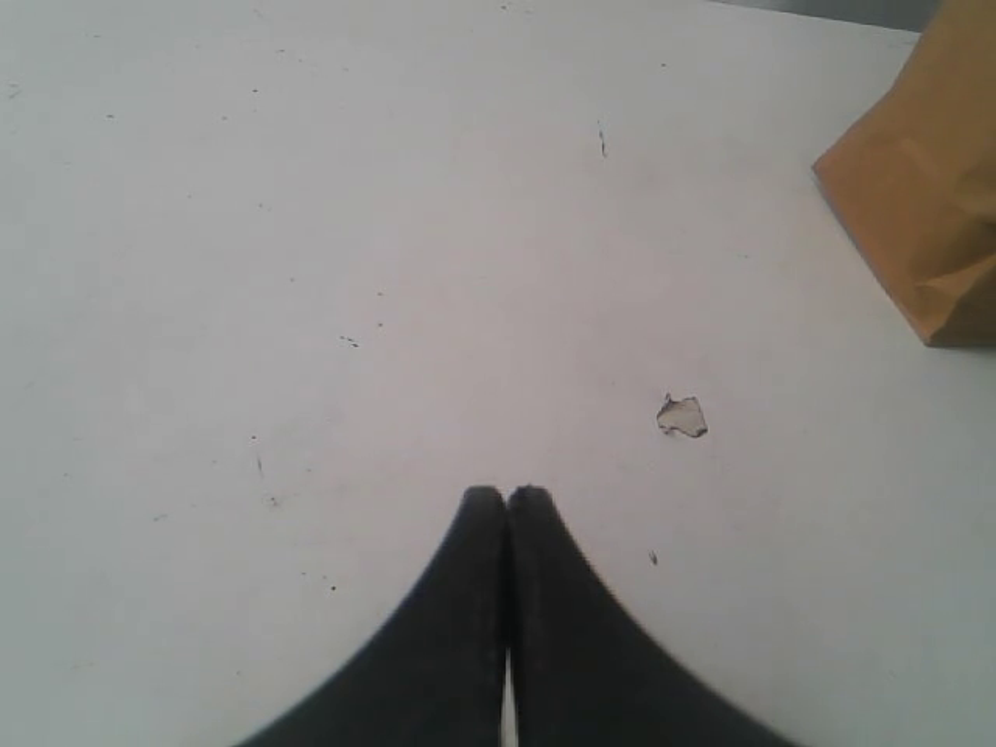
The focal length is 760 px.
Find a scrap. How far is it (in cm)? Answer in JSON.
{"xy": [680, 414], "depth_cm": 31.6}
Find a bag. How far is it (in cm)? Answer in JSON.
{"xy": [926, 204], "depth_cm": 35.3}
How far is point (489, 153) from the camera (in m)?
0.44
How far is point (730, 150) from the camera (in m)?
0.48
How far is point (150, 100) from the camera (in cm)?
43.4
